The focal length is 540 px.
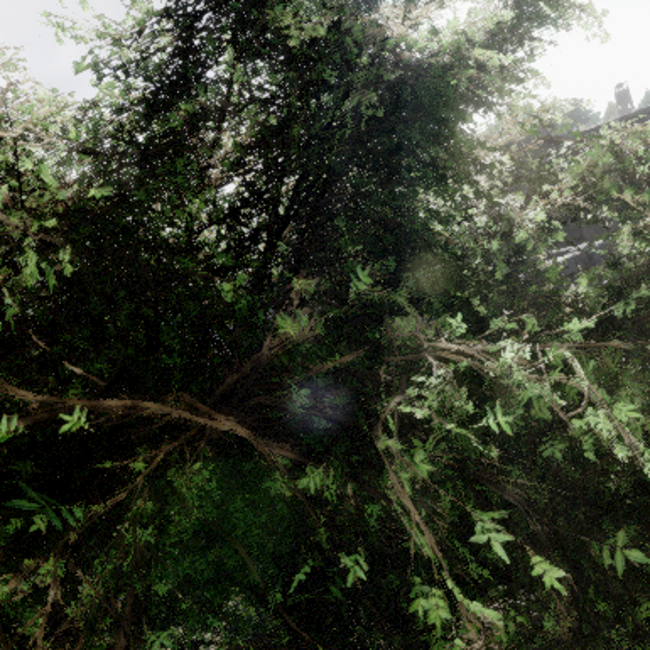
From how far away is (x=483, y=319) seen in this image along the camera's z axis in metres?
4.83

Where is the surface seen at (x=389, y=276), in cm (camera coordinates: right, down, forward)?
(35, -25, 278)

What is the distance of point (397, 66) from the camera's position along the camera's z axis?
307cm

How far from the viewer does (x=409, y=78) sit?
3.07 m

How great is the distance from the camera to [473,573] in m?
1.30

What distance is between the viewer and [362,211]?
383cm

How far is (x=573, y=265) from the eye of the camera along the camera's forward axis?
11616 millimetres

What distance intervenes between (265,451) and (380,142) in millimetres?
2686

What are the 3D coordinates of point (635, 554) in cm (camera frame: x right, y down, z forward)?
(79, 58, 129)

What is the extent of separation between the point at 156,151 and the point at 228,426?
9.11 feet

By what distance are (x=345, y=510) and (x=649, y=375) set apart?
165cm

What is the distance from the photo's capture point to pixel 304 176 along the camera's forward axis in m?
3.82

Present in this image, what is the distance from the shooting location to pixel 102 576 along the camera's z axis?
45.0 inches

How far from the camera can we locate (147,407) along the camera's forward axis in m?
1.35

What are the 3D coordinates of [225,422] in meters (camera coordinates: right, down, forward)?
(-0.24, 0.25, 1.39)
